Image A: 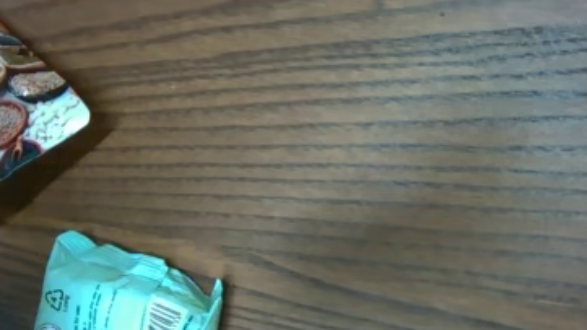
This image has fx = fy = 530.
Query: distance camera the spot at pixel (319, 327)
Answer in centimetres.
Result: ~20.4 centimeters
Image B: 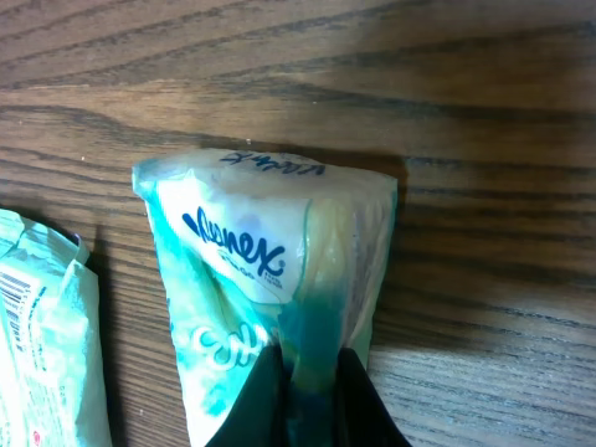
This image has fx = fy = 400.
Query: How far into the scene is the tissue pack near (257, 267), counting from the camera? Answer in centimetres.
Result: ~7.0 centimeters
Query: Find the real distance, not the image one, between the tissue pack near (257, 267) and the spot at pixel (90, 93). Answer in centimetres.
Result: ~7.8 centimeters
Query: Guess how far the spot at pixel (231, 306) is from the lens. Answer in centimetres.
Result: ~8.7 centimeters
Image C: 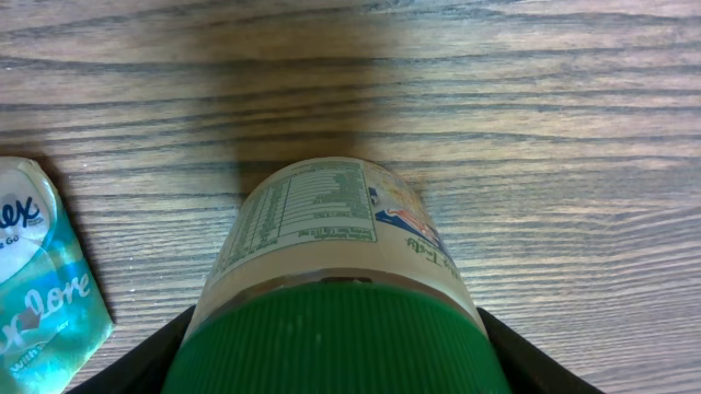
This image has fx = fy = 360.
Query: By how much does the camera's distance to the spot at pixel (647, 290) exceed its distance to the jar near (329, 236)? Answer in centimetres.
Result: ~8.0 centimeters
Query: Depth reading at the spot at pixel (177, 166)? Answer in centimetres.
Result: ~11.2 centimeters
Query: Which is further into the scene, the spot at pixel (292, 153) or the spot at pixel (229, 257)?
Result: the spot at pixel (292, 153)
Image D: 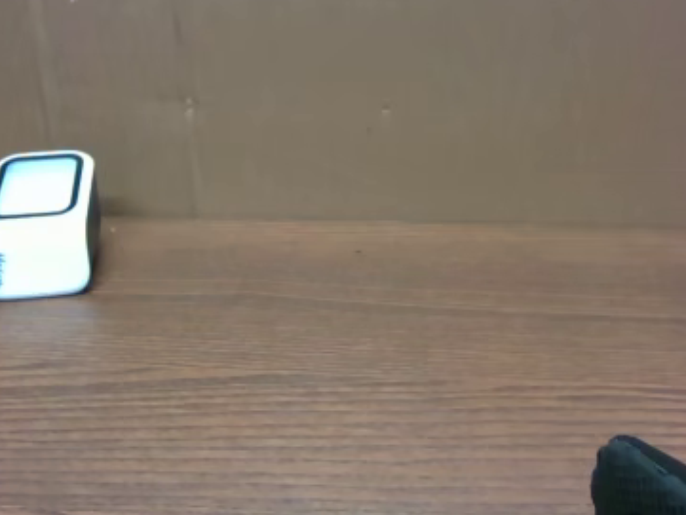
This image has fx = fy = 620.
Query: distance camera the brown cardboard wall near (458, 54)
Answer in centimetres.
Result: ~56.1 centimeters
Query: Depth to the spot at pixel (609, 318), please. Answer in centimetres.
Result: ~47.8 centimeters
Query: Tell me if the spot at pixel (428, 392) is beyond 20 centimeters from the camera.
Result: yes
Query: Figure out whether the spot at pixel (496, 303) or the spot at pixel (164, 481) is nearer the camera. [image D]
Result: the spot at pixel (164, 481)
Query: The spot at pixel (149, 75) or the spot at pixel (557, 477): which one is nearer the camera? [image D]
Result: the spot at pixel (557, 477)
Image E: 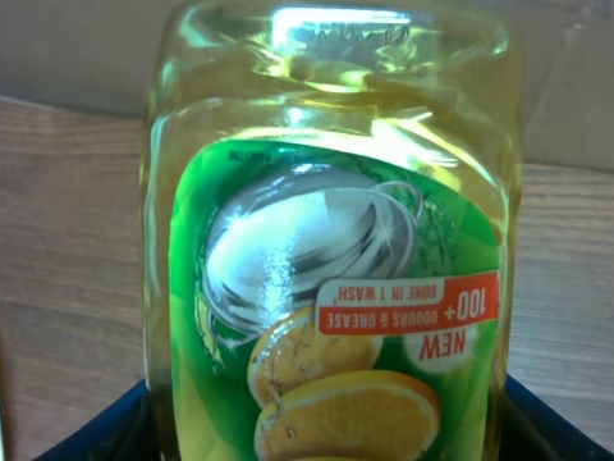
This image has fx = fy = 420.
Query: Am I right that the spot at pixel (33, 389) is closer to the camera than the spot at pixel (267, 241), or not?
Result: no
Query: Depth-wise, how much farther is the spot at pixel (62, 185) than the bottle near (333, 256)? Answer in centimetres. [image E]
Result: ~28.4 centimeters
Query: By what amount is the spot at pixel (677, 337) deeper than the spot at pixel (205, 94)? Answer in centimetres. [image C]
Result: ~6.1 centimeters
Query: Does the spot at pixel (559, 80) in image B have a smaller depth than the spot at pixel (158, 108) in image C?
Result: yes
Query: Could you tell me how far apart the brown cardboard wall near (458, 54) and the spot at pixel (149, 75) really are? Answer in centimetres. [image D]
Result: ~29.3 centimeters
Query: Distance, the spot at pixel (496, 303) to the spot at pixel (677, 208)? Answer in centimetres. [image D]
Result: ~25.4 centimeters
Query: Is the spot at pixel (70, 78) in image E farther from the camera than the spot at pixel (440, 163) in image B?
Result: yes
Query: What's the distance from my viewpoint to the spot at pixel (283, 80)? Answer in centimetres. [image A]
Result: ~20.9 centimeters
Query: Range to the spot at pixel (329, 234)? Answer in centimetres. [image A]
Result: ~20.3 centimeters
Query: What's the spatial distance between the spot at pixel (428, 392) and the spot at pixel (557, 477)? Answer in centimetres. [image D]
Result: ~9.1 centimeters
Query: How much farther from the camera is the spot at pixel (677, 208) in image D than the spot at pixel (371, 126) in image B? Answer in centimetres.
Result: 53.7 centimeters
